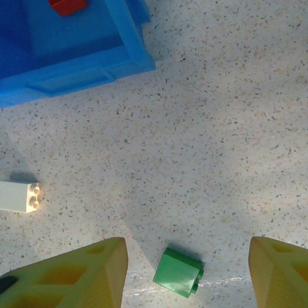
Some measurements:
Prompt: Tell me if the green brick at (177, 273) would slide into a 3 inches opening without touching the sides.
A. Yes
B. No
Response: A

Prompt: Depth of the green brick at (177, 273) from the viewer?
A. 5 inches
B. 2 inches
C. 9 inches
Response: C

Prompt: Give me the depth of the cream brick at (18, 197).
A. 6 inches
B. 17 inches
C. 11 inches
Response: C

